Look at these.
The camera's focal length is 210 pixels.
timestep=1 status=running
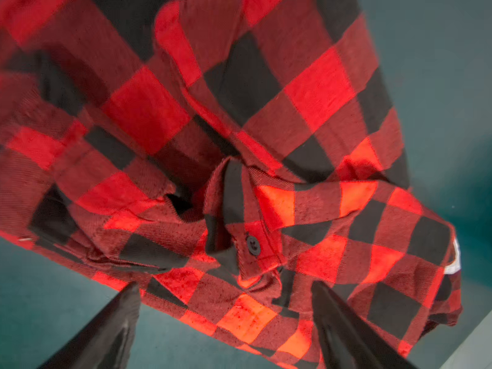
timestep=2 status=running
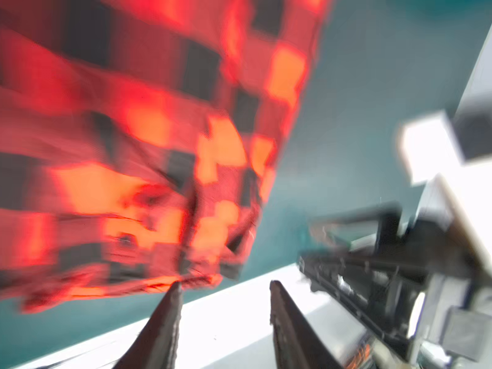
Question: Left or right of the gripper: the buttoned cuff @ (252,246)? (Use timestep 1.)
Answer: Right, as far as I can tell.

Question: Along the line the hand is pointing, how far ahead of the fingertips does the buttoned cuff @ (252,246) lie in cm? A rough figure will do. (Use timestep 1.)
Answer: Close to 4 cm.

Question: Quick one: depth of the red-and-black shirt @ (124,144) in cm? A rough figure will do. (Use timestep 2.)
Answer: Approximately 16 cm.

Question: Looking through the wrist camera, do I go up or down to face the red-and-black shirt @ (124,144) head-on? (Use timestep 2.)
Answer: Up, in its own frame.

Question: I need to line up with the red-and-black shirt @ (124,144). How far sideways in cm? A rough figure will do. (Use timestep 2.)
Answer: 7 cm to the left, more or less.

